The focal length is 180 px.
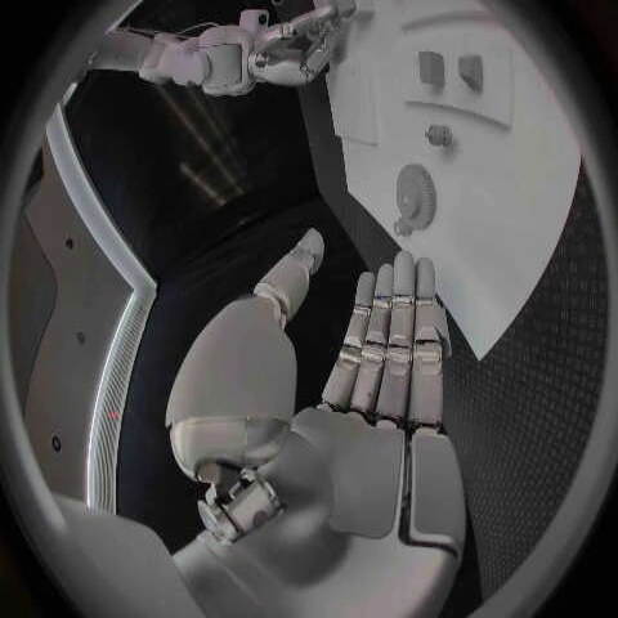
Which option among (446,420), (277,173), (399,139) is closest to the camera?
(399,139)

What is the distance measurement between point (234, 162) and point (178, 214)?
53.9cm

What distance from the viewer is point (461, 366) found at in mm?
170

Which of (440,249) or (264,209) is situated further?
(264,209)

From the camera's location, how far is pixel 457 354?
17.7 cm

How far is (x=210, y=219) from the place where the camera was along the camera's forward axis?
119.2 cm

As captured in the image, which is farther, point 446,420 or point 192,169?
point 192,169

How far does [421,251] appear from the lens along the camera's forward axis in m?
0.199

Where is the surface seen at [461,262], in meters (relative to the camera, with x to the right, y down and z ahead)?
(0.147, -0.036, 0.133)

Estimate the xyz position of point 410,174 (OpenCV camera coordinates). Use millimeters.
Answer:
(107, -117, 153)

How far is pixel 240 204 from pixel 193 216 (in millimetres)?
380

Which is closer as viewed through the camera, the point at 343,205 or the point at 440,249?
the point at 440,249

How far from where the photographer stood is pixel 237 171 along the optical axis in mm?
1029

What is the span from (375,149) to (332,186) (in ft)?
1.150

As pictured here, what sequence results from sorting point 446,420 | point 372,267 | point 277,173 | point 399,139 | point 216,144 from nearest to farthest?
1. point 399,139
2. point 446,420
3. point 372,267
4. point 216,144
5. point 277,173

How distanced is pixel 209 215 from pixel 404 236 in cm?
141.7

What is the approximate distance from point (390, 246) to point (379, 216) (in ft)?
0.160

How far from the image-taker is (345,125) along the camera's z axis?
0.248m

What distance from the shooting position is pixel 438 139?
8.6cm

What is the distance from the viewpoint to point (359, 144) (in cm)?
25.5

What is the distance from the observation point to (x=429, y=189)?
136 millimetres

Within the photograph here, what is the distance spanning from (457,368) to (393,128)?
0.847 feet

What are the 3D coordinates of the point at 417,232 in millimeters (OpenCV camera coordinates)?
(136, -78, 194)
